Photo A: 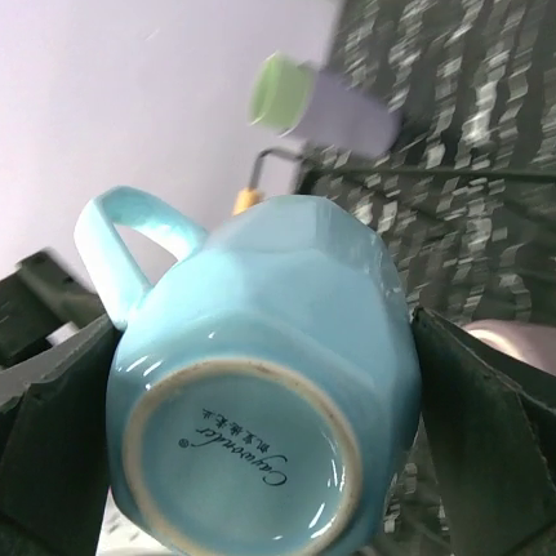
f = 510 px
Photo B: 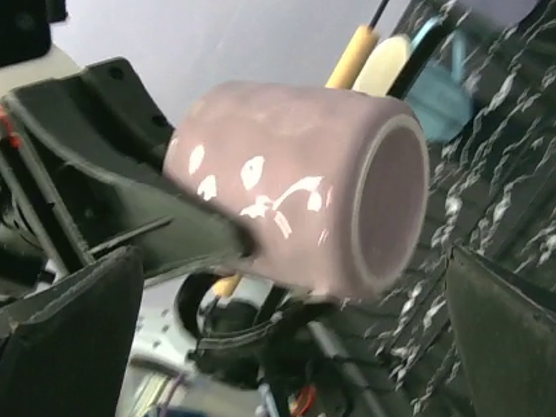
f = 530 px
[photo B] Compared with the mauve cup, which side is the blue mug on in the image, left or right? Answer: right
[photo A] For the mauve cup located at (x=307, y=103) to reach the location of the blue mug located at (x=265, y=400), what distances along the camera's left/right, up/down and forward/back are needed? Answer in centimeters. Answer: left: 3.2, down: 18.6, back: 44.9
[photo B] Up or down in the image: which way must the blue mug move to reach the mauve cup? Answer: down
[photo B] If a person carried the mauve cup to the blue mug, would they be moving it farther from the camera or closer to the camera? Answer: farther
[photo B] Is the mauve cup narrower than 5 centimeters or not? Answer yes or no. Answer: No.
